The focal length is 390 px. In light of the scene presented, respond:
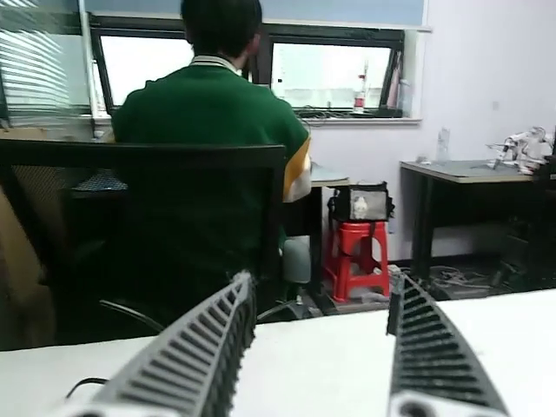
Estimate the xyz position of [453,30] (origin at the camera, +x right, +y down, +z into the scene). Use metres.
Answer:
(0.880, -0.832, 1.905)

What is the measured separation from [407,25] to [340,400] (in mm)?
1911

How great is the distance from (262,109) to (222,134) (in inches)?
3.39

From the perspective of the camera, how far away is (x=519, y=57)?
1.976 m

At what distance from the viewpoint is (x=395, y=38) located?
195.2 centimetres

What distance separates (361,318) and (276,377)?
0.155 metres

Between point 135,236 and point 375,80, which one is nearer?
point 135,236

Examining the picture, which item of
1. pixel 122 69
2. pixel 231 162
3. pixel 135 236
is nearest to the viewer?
pixel 231 162

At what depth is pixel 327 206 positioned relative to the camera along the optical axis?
156.1 cm

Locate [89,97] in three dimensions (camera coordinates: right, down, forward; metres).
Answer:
(-0.801, -0.472, 1.762)

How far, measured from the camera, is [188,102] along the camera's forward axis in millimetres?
665

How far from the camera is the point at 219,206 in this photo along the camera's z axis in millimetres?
617

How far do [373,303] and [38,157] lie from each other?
4.165ft

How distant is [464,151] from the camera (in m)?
2.054

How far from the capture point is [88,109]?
1.737m

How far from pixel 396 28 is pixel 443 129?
55.0 cm

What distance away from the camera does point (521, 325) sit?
500 mm

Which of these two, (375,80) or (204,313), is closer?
(204,313)

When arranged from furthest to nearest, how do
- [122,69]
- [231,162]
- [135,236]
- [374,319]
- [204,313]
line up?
[122,69]
[135,236]
[231,162]
[374,319]
[204,313]

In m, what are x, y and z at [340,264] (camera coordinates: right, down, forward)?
(0.273, 0.231, 1.512)

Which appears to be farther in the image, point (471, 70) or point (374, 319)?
point (471, 70)

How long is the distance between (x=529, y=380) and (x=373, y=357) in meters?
0.155

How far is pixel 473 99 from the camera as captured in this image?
199.7 cm
